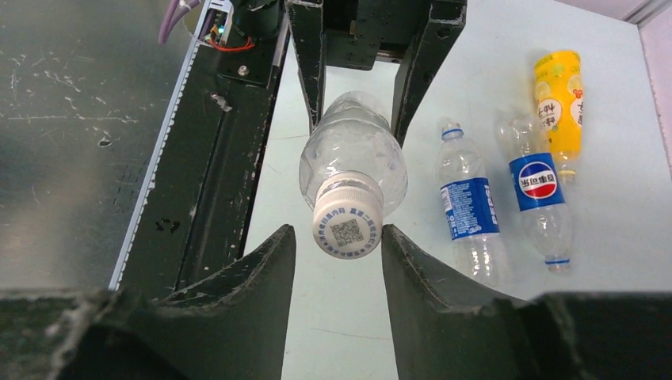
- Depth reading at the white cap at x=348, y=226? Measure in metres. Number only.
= 0.135
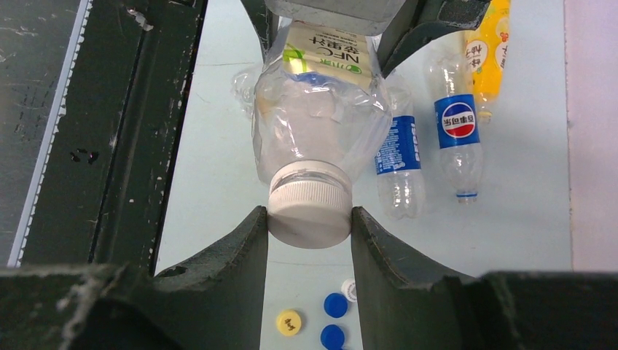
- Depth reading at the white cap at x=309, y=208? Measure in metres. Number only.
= 0.137
